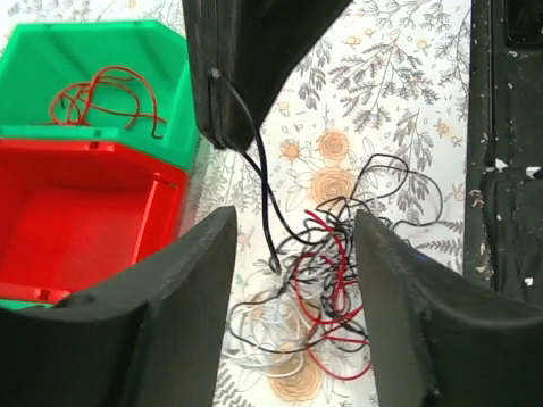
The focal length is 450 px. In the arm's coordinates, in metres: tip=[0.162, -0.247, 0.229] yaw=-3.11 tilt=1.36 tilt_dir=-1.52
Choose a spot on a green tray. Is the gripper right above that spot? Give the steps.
Green tray: pixel (47, 57)
Going straight down, the gripper lands at: (333, 319)
Error right in the image ≈ -0.269 m
Error up in the image ≈ 0.242 m
Image right, in the arm's axes = (cos(yaw), sin(yaw)) = (cos(-3.11), sin(-3.11)) = (-1.000, -0.032)
Image up, in the arm's axes = (-sin(yaw), cos(yaw)) = (0.032, -1.000)
Move = error right × image right + error up × image up = -0.269 × (-1.000, -0.032) + 0.242 × (0.032, -1.000) = (0.277, -0.233) m
New position = tip + move = (0.162, -0.247) + (0.277, -0.233) = (0.439, -0.480) m
Length of the move = √(0.277² + (-0.233)²) = 0.362 m
Lined up (within 0.02 m)? 0.362 ≥ 0.02, so no
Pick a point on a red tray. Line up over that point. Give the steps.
Red tray: pixel (47, 218)
Going straight down, the gripper lands at: (333, 319)
Error right in the image ≈ -0.258 m
Error up in the image ≈ 0.091 m
Image right, in the arm's axes = (cos(yaw), sin(yaw)) = (cos(-3.11), sin(-3.11)) = (-1.000, -0.032)
Image up, in the arm's axes = (-sin(yaw), cos(yaw)) = (0.032, -1.000)
Move = error right × image right + error up × image up = -0.258 × (-1.000, -0.032) + 0.091 × (0.032, -1.000) = (0.261, -0.083) m
New position = tip + move = (0.162, -0.247) + (0.261, -0.083) = (0.423, -0.330) m
Length of the move = √(0.261² + (-0.083)²) = 0.274 m
Lined up before moving (within 0.02 m)? 0.274 ≥ 0.02, so no
